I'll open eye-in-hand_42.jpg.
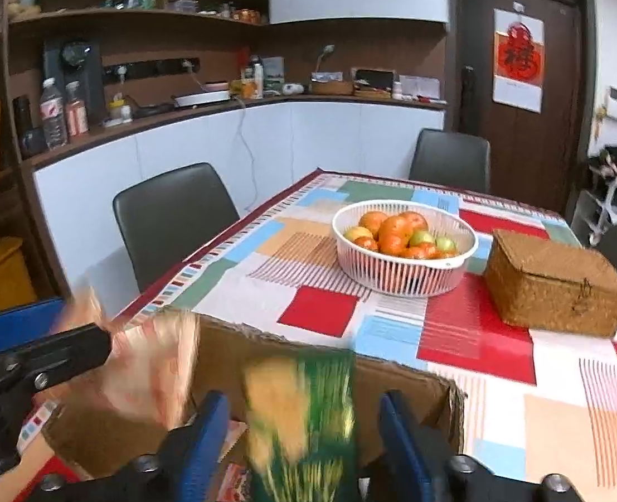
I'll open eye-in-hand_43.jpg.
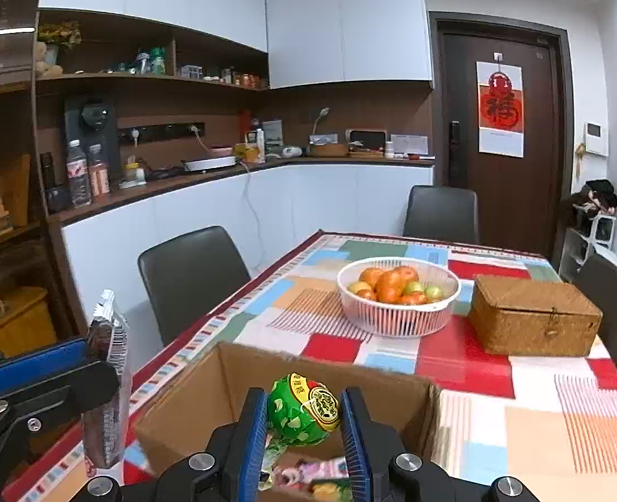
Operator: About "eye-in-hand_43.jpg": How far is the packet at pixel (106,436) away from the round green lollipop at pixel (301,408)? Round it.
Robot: ~3 in.
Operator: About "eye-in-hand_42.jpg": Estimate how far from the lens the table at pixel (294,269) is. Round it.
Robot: ~24 in.
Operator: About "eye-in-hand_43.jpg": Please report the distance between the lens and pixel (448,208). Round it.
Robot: ~66 in.
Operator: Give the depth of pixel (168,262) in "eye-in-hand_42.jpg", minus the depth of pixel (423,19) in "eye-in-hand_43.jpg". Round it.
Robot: -29 in.
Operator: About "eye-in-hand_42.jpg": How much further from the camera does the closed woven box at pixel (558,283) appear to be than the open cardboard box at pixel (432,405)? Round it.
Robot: ~8 in.
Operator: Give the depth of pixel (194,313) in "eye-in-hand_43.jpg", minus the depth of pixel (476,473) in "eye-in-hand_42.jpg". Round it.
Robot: 35 in.
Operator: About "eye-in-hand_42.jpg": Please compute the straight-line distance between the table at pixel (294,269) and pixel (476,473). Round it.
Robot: ~21 in.
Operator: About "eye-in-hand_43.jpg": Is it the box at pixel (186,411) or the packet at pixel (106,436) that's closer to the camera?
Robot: The packet.
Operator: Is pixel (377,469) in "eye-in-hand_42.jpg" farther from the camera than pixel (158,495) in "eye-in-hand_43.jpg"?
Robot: Yep.
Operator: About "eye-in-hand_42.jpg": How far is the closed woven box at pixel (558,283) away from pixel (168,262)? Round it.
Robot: ~34 in.
